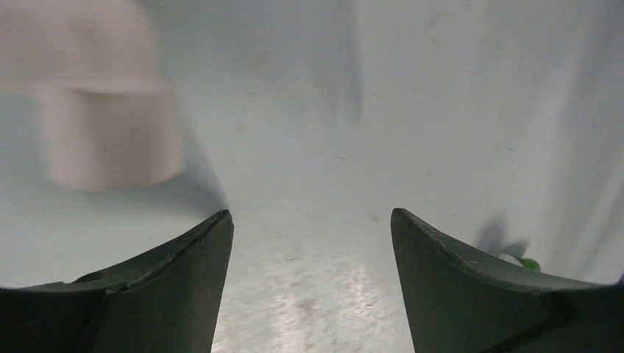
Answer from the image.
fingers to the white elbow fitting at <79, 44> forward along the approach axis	19 millimetres.
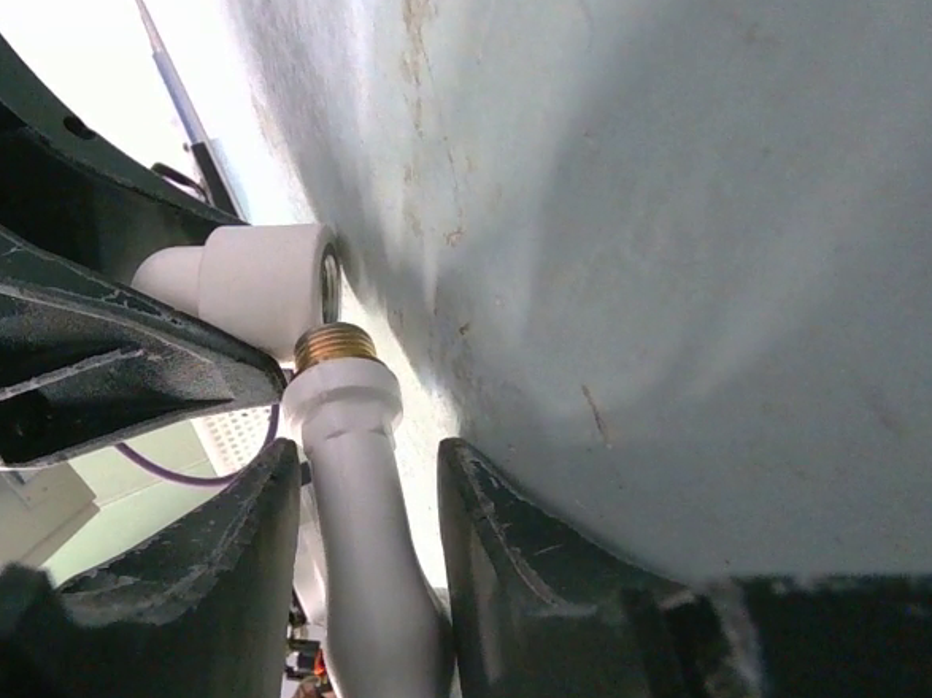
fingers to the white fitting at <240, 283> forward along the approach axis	38 millimetres.
